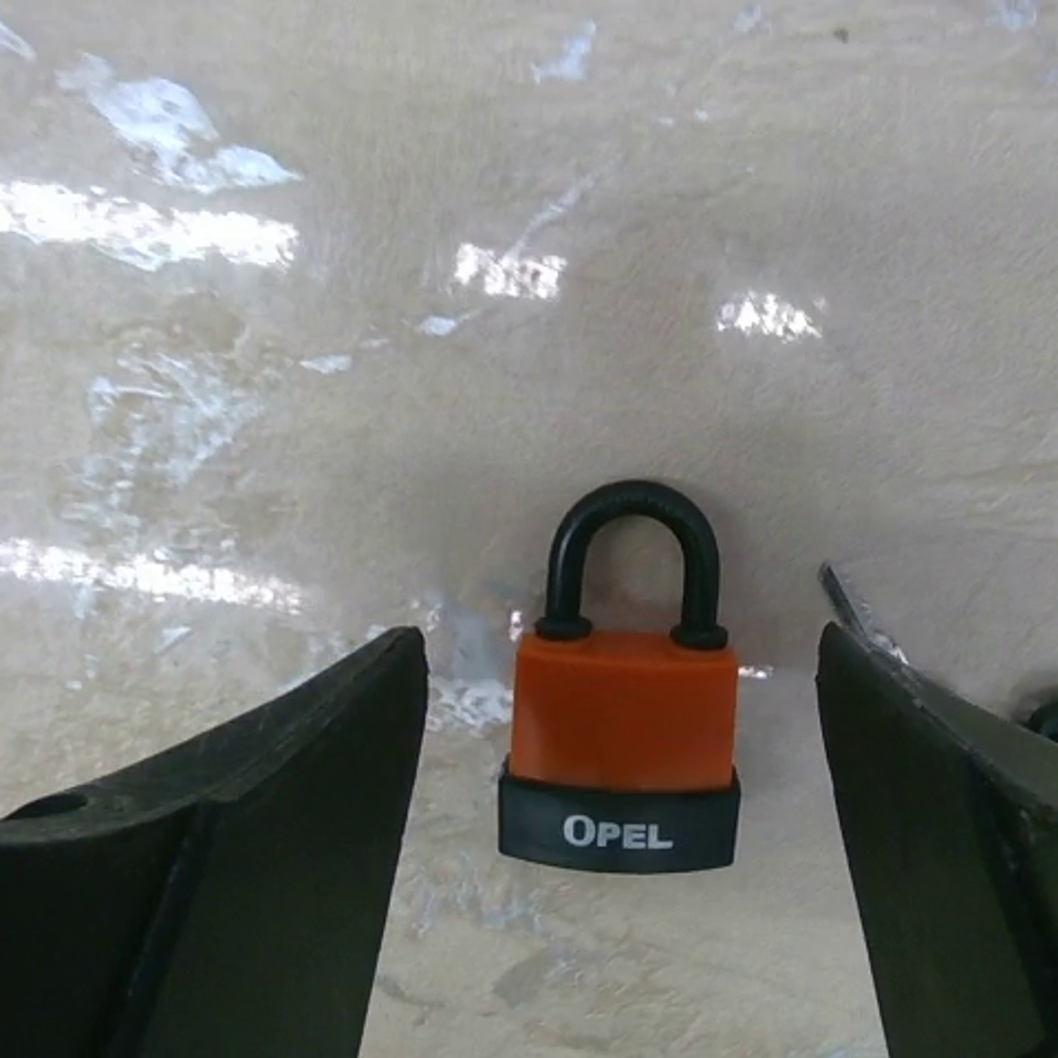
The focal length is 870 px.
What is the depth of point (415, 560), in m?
0.172
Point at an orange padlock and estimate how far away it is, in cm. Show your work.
Position in the image: (618, 783)
Opposite edges: (619, 483), (619, 871)
Apparent span = 871 − 483 = 388 px
Actual span ≈ 7.2 cm
Distance = focal length × actual span / apparent span = 870 × 7.2 / 388 = 16.1 cm
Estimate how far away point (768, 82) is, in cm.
15.0
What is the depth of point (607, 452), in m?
0.166
